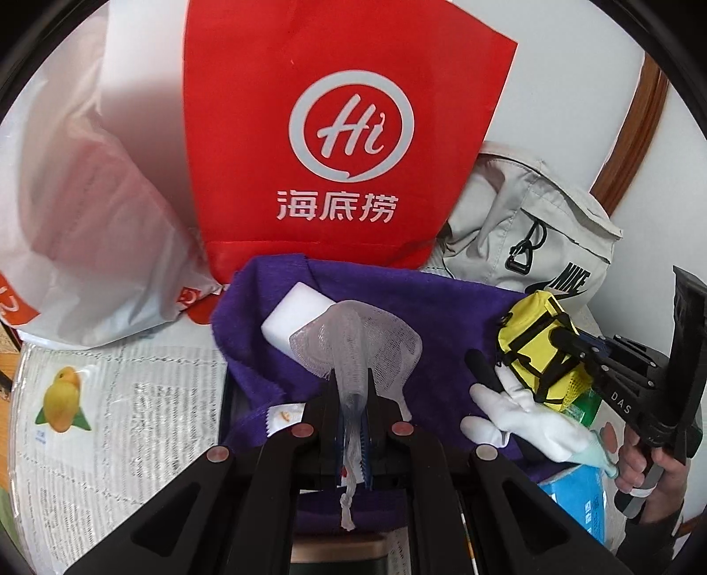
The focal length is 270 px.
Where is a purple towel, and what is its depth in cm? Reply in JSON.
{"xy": [442, 310], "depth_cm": 27.5}
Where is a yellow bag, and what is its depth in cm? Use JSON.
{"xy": [539, 354], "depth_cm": 19.5}
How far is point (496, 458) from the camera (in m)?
0.060
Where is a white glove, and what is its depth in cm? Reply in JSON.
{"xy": [526, 420], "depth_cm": 16.9}
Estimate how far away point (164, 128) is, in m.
0.180
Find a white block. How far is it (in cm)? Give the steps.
Position in the image: (292, 319)
Endpoints: (276, 348), (314, 289)
Size in pixels = √((314 - 276)² + (348 - 289)²) = 70 px
Physical size ≈ 5.4 cm
Distance = focal length · physical size / size in pixels = 270 · 5.4 / 70 = 20.8 cm
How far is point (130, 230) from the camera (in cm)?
13.8
